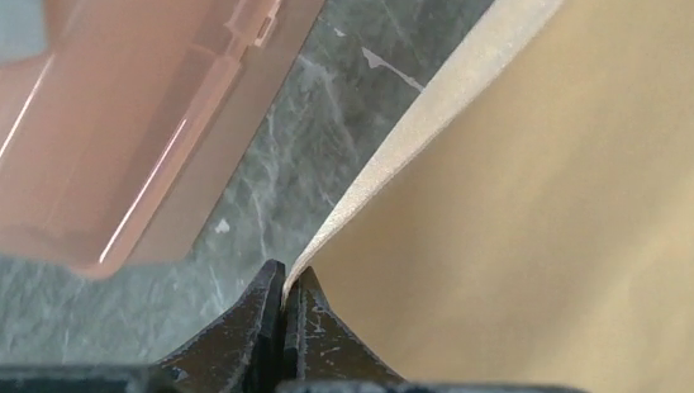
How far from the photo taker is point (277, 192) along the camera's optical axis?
43.1 cm

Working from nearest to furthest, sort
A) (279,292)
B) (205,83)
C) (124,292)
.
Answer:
(279,292) < (205,83) < (124,292)

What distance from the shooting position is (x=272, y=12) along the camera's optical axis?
33.8 cm

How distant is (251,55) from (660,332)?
27.8 centimetres

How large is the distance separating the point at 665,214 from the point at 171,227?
0.301 m

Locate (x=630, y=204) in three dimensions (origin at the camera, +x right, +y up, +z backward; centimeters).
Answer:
(14.2, -0.4, -28.4)

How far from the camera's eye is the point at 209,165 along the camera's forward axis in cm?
38.5

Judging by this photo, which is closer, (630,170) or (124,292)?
(630,170)

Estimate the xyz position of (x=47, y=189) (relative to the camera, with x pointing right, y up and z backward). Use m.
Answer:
(-0.156, 0.004, -0.273)

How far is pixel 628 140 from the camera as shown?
276 millimetres

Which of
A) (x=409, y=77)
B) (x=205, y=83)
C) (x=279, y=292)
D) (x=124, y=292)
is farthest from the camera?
(x=124, y=292)

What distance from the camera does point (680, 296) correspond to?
28.6 cm

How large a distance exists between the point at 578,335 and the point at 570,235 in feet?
0.175

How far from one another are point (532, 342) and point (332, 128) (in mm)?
219

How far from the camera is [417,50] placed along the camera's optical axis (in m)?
0.420

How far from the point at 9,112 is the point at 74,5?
0.189 ft

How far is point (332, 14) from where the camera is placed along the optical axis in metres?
0.445

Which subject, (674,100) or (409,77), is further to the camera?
(409,77)

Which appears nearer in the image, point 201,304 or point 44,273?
point 201,304

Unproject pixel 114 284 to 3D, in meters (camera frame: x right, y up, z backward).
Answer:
(-0.201, -0.076, -0.458)

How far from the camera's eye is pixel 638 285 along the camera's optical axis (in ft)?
0.946

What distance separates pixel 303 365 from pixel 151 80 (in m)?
0.256

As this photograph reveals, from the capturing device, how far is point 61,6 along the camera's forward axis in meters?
0.243
